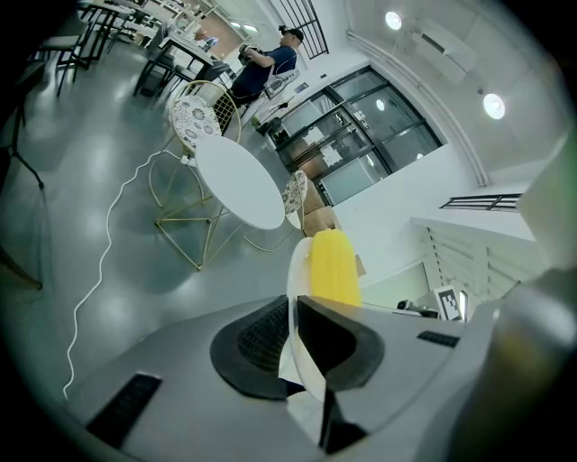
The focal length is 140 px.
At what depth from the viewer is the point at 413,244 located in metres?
2.804

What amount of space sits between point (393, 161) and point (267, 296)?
4.291 metres

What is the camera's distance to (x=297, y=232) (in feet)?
7.841

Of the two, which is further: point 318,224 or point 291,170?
point 291,170

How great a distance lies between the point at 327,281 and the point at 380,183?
3.780 meters

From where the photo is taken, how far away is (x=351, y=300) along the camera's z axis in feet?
0.396

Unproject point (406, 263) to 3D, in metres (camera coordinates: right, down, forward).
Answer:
(3.054, 0.881, 2.920)

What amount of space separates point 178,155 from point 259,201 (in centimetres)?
109.3

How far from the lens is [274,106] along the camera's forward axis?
317.0cm

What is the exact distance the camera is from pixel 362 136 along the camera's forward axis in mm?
3157

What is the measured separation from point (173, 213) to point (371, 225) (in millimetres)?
3727

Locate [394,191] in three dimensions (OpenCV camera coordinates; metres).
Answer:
(2.562, -0.956, 2.825)

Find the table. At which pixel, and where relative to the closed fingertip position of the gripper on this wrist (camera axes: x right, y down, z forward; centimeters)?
(238, 180), offset (-21.1, -25.3, 39.1)

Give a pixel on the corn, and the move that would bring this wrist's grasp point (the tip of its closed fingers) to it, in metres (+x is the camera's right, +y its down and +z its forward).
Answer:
(333, 269), offset (0.035, -0.014, 0.021)

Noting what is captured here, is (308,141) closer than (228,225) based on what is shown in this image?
No

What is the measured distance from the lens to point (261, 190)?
621 mm

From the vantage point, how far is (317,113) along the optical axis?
338.7 cm

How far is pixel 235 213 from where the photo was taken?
39.4cm

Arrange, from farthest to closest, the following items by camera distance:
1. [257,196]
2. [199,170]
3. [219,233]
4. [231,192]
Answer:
[219,233] → [257,196] → [231,192] → [199,170]
